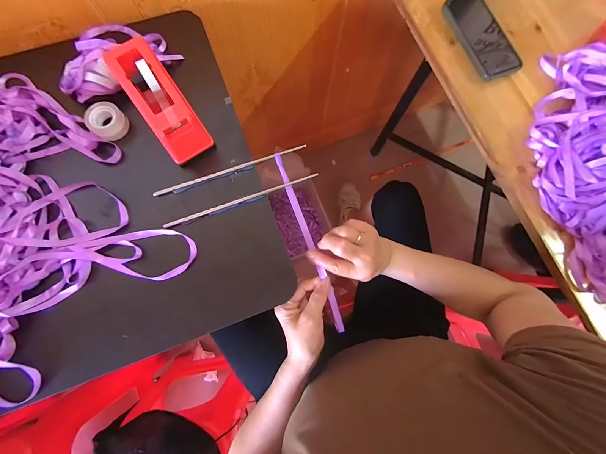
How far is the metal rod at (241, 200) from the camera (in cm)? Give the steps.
Edges: (164, 227), (318, 174)
True span ≈ 23.0 cm
Apparent span = √((318 − 164)² + (227 − 174)²) = 163 px
Focal length ≈ 270 px
Depth = focal length × true span ÷ apparent span = 270 × 23.0 ÷ 163 = 38.1 cm
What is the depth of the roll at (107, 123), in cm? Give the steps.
Edges: (91, 105), (123, 137)
True span ≈ 6.6 cm
Apparent span = √((123 − 91)² + (137 − 105)²) = 45 px
Depth = focal length × true span ÷ apparent span = 270 × 6.6 ÷ 45 = 39.6 cm
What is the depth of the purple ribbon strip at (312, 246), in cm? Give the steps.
Edges: (277, 153), (343, 332)
True span ≈ 27.7 cm
Apparent span = √((343 − 277)² + (332 − 153)²) = 191 px
Depth = focal length × true span ÷ apparent span = 270 × 27.7 ÷ 191 = 39.2 cm
